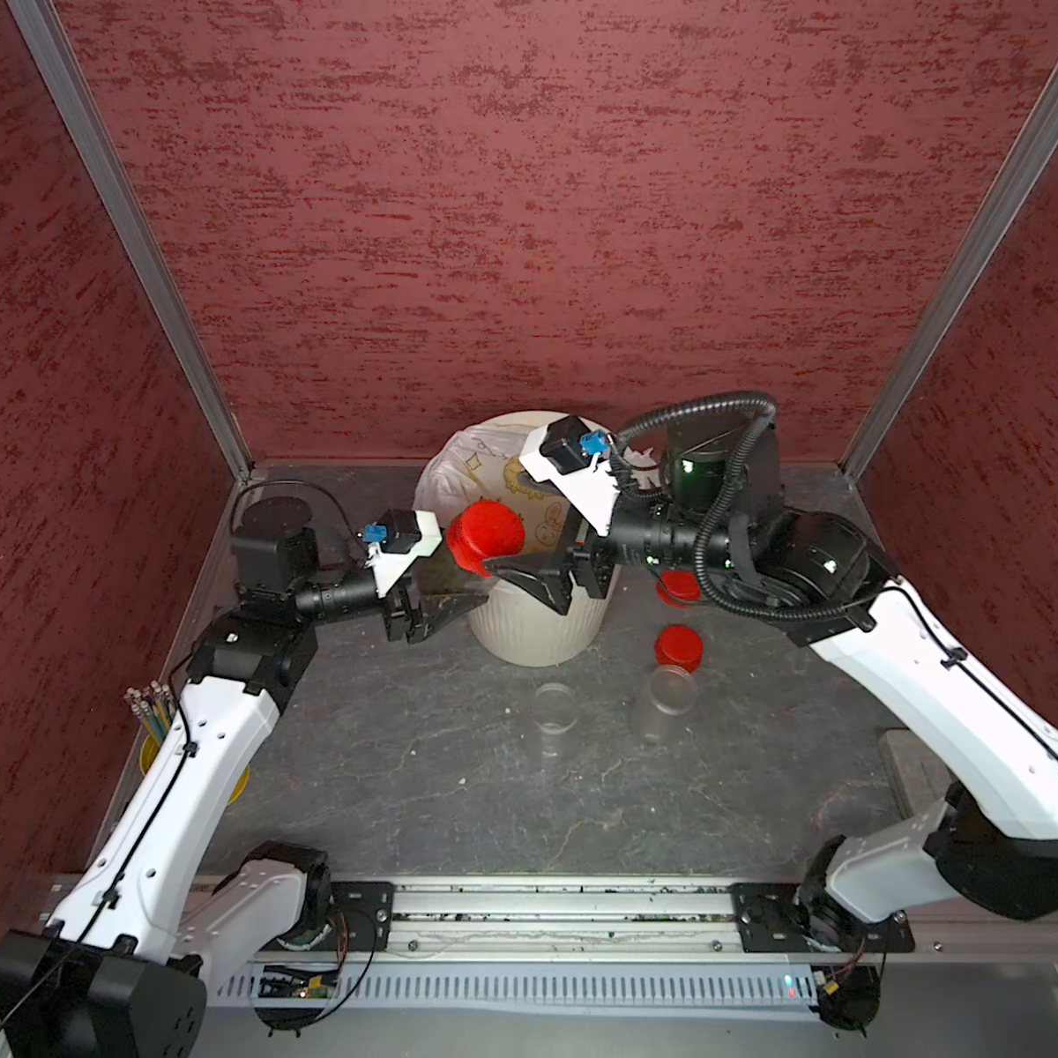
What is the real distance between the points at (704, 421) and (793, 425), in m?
0.853
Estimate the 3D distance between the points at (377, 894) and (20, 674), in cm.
48.2
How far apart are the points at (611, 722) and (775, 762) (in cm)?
22.9
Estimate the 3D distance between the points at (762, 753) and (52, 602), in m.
0.933
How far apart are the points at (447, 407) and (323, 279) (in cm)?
30.3
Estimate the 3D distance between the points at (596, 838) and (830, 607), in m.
0.547
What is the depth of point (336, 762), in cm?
87.5
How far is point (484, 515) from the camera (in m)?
0.610
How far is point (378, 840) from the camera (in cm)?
81.3
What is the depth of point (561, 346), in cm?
105.8
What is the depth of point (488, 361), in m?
1.085
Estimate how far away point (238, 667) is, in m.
0.506
